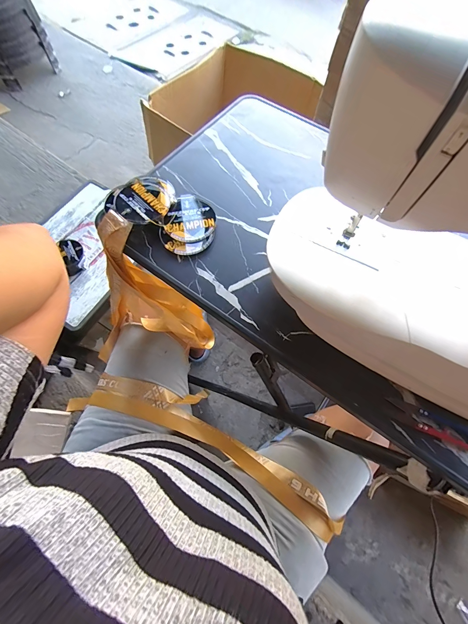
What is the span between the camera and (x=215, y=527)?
24.3 cm

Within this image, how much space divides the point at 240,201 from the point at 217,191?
0.040 metres

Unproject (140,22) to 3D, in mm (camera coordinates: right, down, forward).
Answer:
(-662, -2041, 2059)

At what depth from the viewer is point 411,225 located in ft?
0.680

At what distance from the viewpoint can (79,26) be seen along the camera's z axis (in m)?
2.000

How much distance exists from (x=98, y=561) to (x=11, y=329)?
165 millimetres

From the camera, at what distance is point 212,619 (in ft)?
0.568

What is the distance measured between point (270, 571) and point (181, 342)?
421 millimetres

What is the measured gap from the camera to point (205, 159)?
18.80 inches

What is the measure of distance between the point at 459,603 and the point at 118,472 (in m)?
1.162

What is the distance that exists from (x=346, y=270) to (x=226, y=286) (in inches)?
5.87

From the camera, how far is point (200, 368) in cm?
104.0

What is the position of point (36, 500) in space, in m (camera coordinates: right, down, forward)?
(-0.122, 0.117, 0.181)

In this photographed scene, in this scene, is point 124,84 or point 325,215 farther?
point 124,84

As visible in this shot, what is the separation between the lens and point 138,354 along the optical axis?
0.536 m

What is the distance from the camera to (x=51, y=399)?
2.119 ft

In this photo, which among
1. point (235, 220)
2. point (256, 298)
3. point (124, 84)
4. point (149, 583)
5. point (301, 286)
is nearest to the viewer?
point (149, 583)

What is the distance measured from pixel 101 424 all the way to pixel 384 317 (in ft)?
1.522

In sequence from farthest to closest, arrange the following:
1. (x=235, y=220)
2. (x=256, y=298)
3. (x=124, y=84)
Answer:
1. (x=124, y=84)
2. (x=235, y=220)
3. (x=256, y=298)

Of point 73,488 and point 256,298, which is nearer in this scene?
point 73,488

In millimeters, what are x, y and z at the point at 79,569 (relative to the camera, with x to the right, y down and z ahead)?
(-89, 149, 169)

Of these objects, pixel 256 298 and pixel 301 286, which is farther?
pixel 256 298

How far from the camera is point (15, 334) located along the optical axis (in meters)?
0.218
